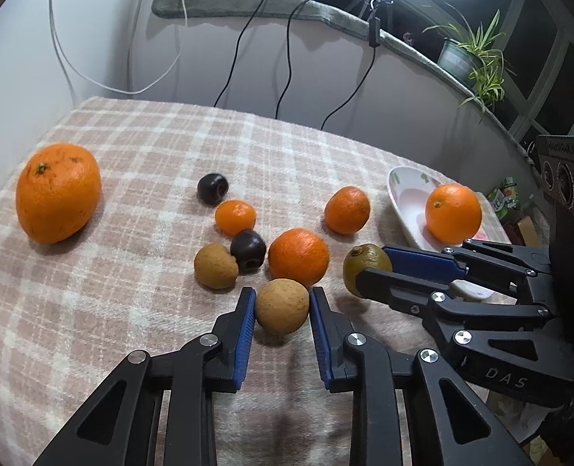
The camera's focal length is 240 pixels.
Hey, which is nearer the camera, the spot at pixel 454,75 or the round orange at 453,213?
The round orange at 453,213.
depth of the tan round fruit at 282,306
I need it in cm.
10.6 cm.
From where this photo was taken, how far away is the mid-size orange at 298,258 in cm?
13.3 cm.
